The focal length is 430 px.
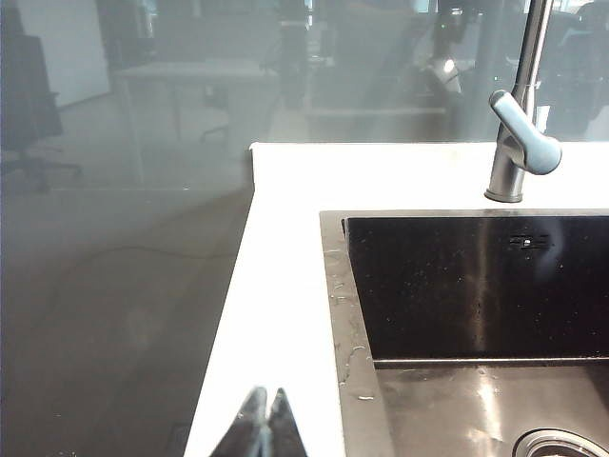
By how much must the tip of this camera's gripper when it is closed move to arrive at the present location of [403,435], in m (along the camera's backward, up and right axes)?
(-0.377, -0.186, 0.108)

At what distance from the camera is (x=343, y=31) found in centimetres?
54.9

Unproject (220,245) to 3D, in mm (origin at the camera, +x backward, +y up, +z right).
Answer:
(-662, -24, -142)

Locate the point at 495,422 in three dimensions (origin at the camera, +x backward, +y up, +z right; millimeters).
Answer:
(-487, -216, 205)

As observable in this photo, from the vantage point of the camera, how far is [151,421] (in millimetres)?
807

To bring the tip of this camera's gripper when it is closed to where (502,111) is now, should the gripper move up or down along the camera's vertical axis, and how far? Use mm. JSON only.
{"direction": "up", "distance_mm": 161}

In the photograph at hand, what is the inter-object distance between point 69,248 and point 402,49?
1.835 ft

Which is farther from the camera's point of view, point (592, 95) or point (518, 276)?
point (592, 95)

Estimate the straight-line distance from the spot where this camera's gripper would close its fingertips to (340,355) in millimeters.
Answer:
184

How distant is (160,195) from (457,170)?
425 mm

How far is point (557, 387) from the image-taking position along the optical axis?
0.534 m

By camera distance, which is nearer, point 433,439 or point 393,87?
point 433,439

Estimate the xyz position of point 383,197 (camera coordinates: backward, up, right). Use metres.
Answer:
(-0.568, 0.042, 0.093)

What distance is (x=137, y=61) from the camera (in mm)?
555

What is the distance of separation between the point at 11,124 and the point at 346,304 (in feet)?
1.756

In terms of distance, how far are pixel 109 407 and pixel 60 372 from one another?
10.7 cm

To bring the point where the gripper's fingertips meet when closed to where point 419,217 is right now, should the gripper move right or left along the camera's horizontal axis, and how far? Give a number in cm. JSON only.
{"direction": "right", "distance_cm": 13.1}

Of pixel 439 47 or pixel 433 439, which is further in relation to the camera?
pixel 439 47

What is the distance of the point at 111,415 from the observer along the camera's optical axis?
79.8cm

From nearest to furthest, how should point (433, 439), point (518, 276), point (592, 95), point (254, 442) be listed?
point (254, 442), point (433, 439), point (518, 276), point (592, 95)

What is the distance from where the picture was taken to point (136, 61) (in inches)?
21.84

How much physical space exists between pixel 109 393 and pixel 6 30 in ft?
1.945

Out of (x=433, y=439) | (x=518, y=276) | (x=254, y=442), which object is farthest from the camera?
(x=518, y=276)

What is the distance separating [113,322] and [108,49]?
1.380 feet

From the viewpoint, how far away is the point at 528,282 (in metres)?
0.530

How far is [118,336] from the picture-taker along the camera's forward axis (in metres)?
0.727

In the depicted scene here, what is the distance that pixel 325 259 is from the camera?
399mm
